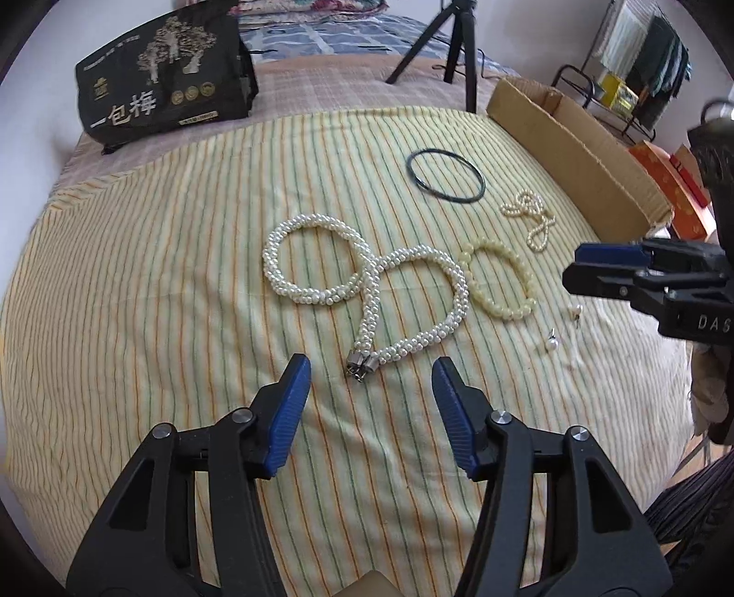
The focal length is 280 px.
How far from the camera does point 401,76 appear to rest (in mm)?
337

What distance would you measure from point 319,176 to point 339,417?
6.58 inches

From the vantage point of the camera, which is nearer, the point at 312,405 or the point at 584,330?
the point at 312,405

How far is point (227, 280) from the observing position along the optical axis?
0.499 feet

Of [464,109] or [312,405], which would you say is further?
[464,109]

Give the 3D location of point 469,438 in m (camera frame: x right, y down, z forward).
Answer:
(0.029, 0.042, 0.068)

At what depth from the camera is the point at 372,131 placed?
0.239m

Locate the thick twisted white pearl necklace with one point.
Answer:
(367, 285)

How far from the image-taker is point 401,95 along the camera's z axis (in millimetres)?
297

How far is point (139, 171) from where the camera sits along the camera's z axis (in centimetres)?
18.9

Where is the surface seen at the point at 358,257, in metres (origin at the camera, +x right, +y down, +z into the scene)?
(-0.006, -0.019, 0.166)

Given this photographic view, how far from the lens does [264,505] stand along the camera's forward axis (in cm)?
10.2

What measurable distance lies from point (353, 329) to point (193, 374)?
0.092m

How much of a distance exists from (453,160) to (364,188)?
0.099m

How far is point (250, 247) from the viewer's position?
0.540ft

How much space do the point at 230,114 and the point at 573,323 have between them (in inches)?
14.88

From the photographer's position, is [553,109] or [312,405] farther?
[553,109]

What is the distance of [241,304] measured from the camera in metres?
0.146
